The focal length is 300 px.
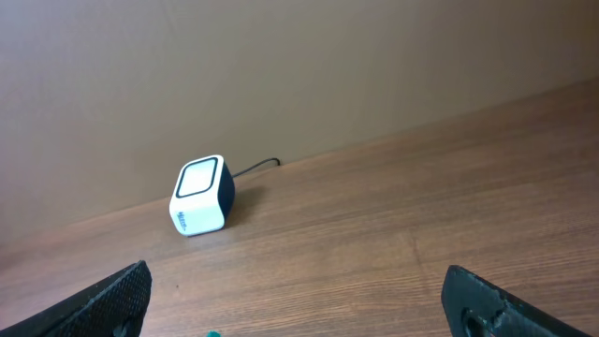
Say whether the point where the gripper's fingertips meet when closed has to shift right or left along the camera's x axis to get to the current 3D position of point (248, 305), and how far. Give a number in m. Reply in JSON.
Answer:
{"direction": "left", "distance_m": 0.054}

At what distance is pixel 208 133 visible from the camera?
62.9 centimetres

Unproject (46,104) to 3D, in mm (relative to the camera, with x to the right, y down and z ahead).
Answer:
(-512, -129, 614)

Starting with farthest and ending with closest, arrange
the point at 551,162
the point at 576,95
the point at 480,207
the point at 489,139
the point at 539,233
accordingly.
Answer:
the point at 576,95, the point at 489,139, the point at 551,162, the point at 480,207, the point at 539,233

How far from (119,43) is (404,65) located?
20.68 inches

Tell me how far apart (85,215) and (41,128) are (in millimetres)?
229

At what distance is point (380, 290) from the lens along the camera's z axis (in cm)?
30.0

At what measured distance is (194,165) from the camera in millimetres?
554

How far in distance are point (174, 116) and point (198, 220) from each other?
24.4 cm

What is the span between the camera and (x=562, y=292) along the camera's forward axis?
0.242 metres

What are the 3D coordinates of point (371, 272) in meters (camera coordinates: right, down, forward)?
(0.079, 0.112, 0.322)

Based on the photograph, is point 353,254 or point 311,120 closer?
point 353,254

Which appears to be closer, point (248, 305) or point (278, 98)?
point (248, 305)

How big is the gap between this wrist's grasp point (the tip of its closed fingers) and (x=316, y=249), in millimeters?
298

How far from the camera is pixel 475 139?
0.494 metres

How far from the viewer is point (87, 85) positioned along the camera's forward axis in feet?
1.946

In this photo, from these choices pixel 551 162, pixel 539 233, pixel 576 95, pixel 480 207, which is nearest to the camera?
pixel 539 233

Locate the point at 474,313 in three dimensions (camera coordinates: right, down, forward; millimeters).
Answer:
(46, 38, 78)

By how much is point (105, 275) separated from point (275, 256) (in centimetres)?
30.6

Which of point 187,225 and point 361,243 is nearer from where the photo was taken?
point 361,243

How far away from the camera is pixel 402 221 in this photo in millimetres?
379

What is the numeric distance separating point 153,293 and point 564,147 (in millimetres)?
590

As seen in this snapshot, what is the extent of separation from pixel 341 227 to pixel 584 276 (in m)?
0.239

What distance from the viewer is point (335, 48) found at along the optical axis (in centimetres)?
54.3

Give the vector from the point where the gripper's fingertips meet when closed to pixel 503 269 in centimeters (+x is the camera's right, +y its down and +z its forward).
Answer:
(19.0, 5.9, 18.2)

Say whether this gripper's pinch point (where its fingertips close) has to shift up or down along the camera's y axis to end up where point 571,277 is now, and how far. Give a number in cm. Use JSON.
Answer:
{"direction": "down", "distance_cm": 5.7}

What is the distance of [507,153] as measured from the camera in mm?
432
